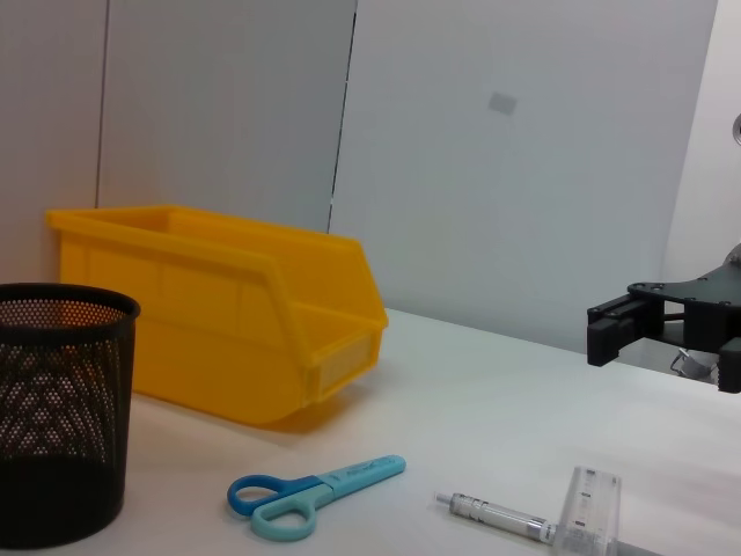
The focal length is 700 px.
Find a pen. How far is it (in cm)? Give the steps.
Position in the image: (498, 512)
Endpoints: (437, 496), (553, 535)
Span in the image = sqrt((553 - 437)**2 + (535 - 496)**2) = 122 px
Real span ~ 6.6 cm
Distance = focal length * real span / span in the image = 700 * 6.6 / 122 = 37.9 cm
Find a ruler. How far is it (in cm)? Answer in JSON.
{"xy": [585, 510], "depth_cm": 42.4}
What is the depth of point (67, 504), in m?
0.325
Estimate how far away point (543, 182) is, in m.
0.813
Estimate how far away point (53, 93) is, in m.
0.490
